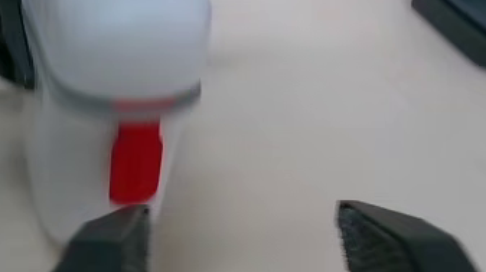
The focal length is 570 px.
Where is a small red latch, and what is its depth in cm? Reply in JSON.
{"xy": [136, 163], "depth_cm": 16.4}
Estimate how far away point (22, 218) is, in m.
0.208
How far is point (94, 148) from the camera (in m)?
0.165
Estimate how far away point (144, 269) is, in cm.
9.6
